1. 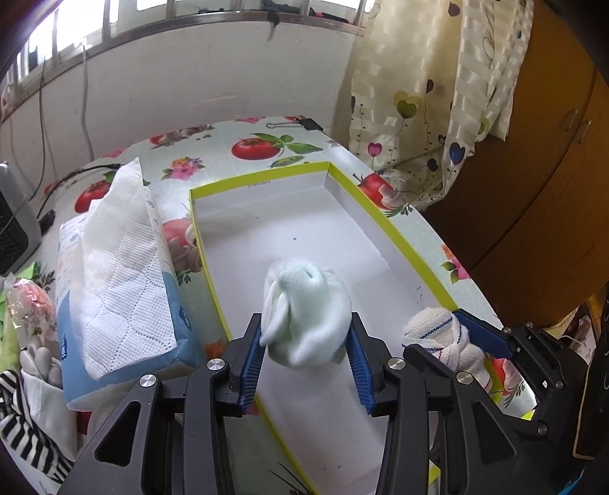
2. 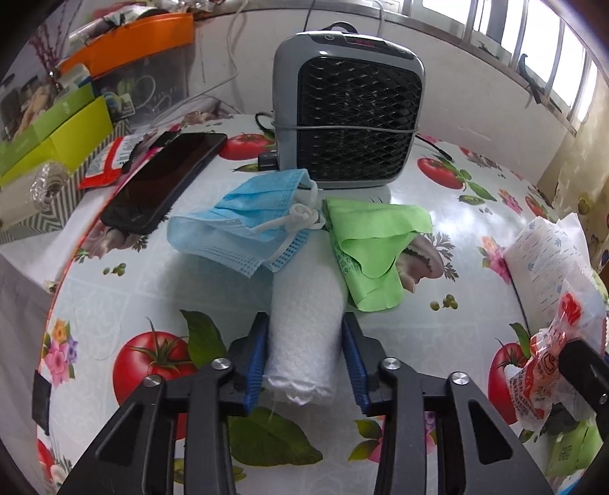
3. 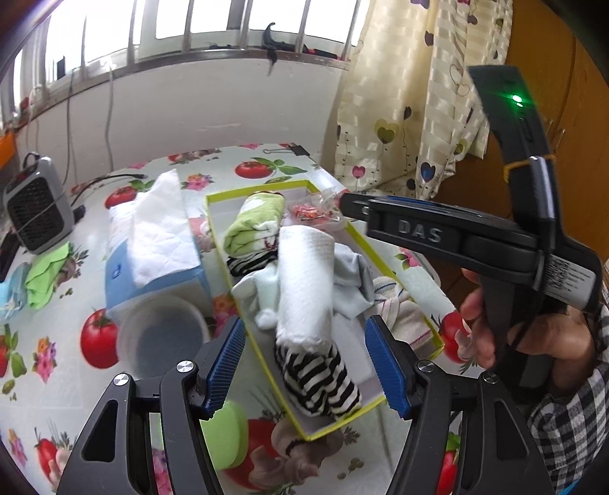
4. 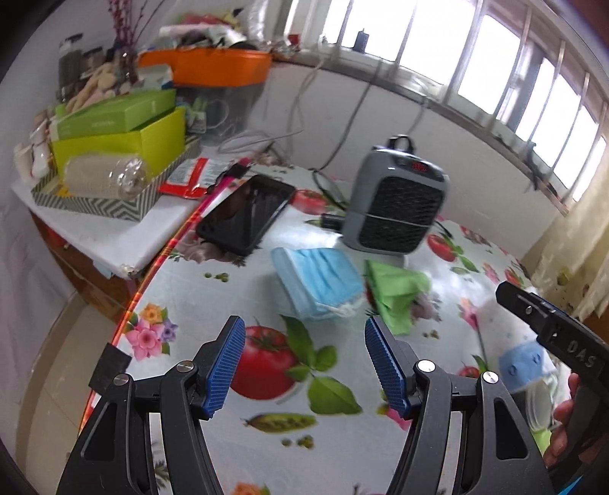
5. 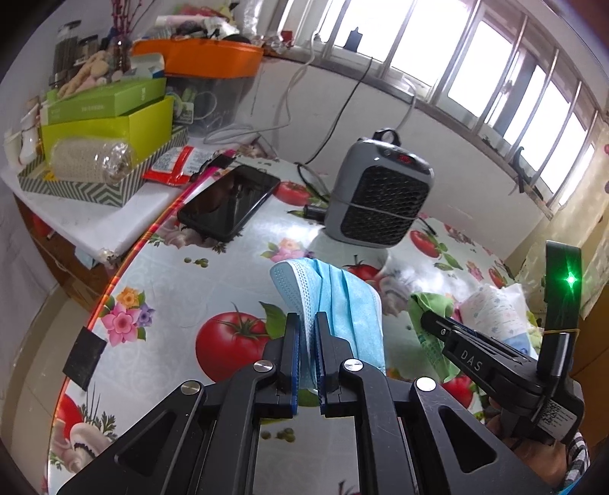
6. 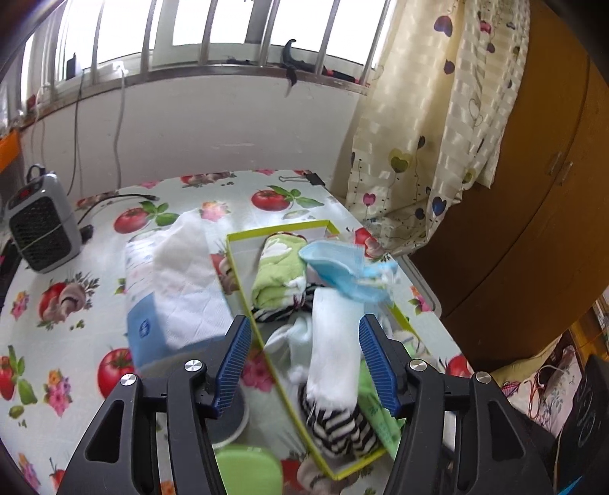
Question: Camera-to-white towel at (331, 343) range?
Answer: Approximately 0.168 m.

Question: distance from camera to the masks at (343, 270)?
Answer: Approximately 0.189 m.

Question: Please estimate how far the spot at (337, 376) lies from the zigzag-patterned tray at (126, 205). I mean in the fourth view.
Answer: Approximately 0.306 m.

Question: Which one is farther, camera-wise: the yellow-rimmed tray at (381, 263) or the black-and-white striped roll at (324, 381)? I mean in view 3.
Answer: The yellow-rimmed tray.

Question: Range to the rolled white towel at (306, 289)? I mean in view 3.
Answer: Approximately 0.159 m.

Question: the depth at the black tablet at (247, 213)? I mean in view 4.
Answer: Approximately 0.286 m.

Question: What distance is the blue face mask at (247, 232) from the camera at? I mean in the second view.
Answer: Approximately 0.112 m.

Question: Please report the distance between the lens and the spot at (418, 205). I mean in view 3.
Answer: Approximately 0.095 m.

